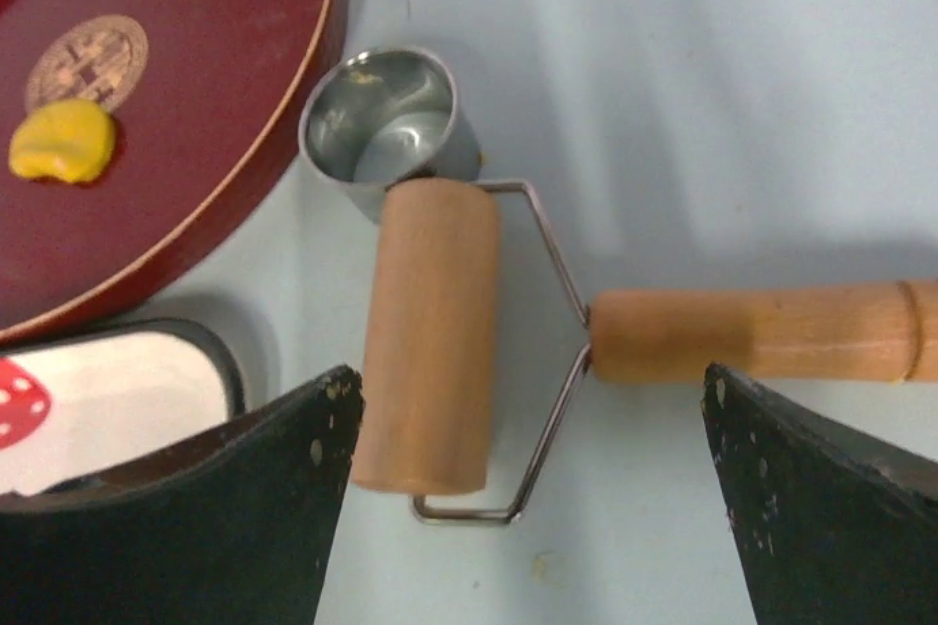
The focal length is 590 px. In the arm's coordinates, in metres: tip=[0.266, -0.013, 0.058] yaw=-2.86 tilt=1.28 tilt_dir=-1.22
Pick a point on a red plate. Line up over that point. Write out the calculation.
Red plate: at (201, 59)
Going straight down, the gripper lands at: (560, 412)
Gap right in the picture ≈ -0.170 m
Gap up in the picture ≈ 0.179 m
Picture right, in the arm's axes = (cos(yaw), sin(yaw)) = (cos(-2.86), sin(-2.86)) = (-0.961, -0.278)
Picture up, in the arm's axes = (-sin(yaw), cos(yaw)) = (0.278, -0.961)
Move = gap right * picture right + gap up * picture up = -0.170 * (-0.961, -0.278) + 0.179 * (0.278, -0.961) = (0.213, -0.125) m
Target = tip + move = (0.266, -0.013) + (0.213, -0.125) = (0.479, -0.138) m
Distance to move = sqrt(0.213^2 + (-0.125)^2) = 0.247 m
Lined up to begin with (within 0.02 m)? 0.247 >= 0.02, so no
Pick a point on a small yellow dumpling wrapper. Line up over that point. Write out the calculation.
Small yellow dumpling wrapper: at (60, 150)
Going straight down, the gripper lands at: (560, 412)
Gap right in the picture ≈ -0.227 m
Gap up in the picture ≈ 0.129 m
Picture right, in the arm's axes = (cos(yaw), sin(yaw)) = (cos(-2.86), sin(-2.86)) = (-0.961, -0.278)
Picture up, in the arm's axes = (-sin(yaw), cos(yaw)) = (0.278, -0.961)
Move = gap right * picture right + gap up * picture up = -0.227 * (-0.961, -0.278) + 0.129 * (0.278, -0.961) = (0.254, -0.061) m
Target = tip + move = (0.266, -0.013) + (0.254, -0.061) = (0.520, -0.074) m
Distance to move = sqrt(0.254^2 + (-0.061)^2) = 0.261 m
Lined up to begin with (within 0.02 m)? 0.261 >= 0.02, so no
